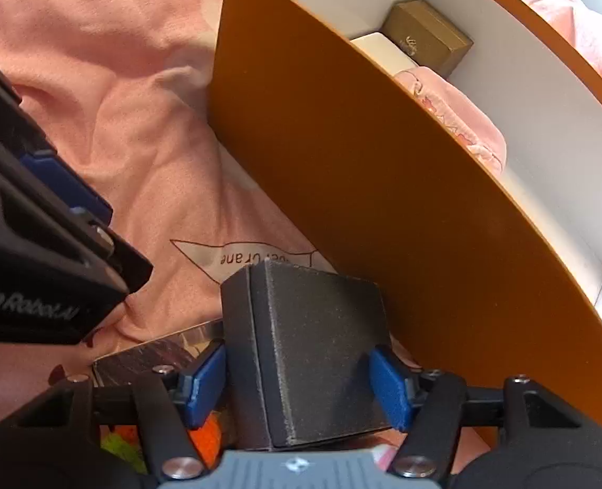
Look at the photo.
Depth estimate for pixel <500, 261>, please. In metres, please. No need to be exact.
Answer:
0.13 metres.
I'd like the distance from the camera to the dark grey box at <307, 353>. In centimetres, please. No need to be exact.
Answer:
14 centimetres.
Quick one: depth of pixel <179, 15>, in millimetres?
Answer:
179 millimetres.
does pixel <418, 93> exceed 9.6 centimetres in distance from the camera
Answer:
Yes.
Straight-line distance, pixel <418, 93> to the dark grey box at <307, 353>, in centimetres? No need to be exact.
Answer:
16 centimetres.
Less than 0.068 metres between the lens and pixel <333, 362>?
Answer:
No.
